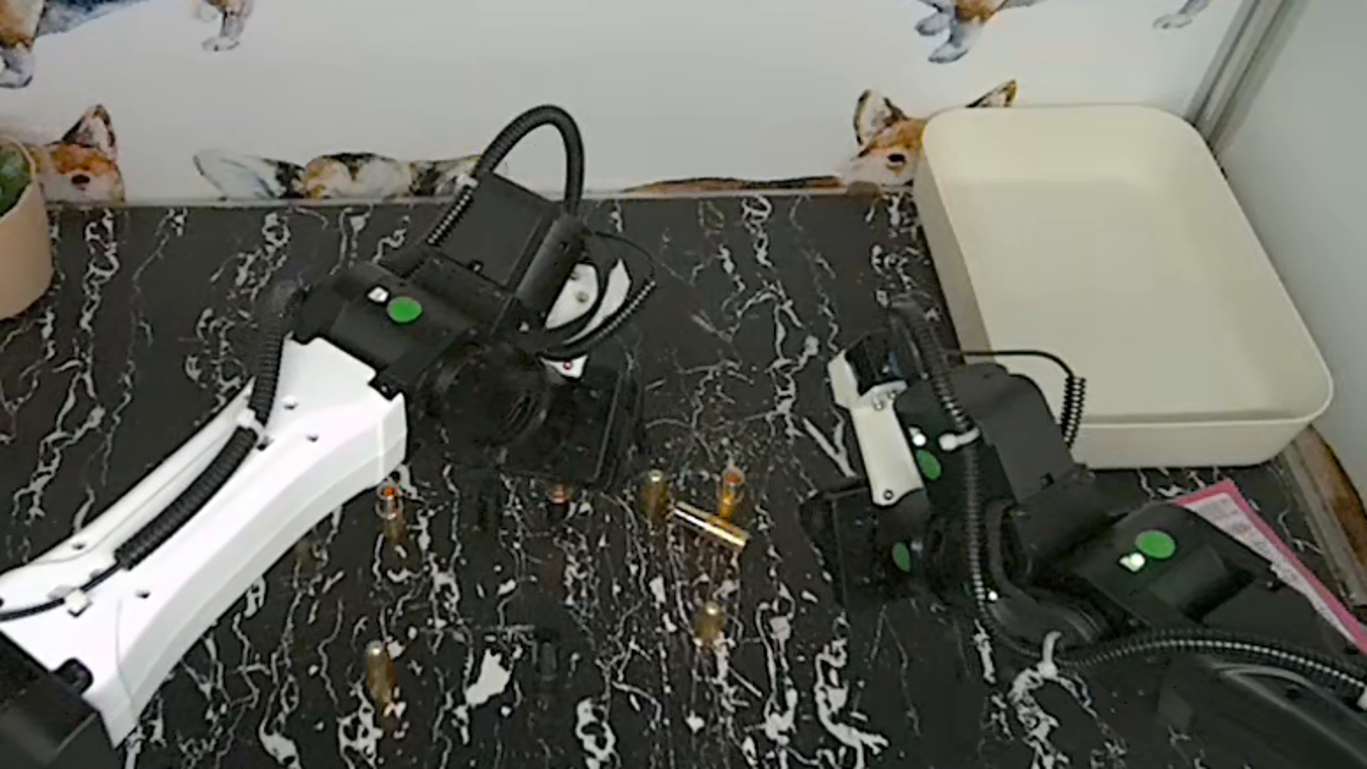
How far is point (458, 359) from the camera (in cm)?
58.4
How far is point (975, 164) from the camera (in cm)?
121.1
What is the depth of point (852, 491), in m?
0.715
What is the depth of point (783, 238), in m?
1.216
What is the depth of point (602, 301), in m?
0.687
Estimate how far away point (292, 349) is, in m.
0.567
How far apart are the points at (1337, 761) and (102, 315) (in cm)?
96.3
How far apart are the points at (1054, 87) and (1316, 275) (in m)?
0.269
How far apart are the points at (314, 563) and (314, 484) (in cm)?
47.9
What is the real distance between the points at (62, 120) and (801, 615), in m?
0.773
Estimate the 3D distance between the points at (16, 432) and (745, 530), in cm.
59.5
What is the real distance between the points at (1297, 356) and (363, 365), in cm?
83.4
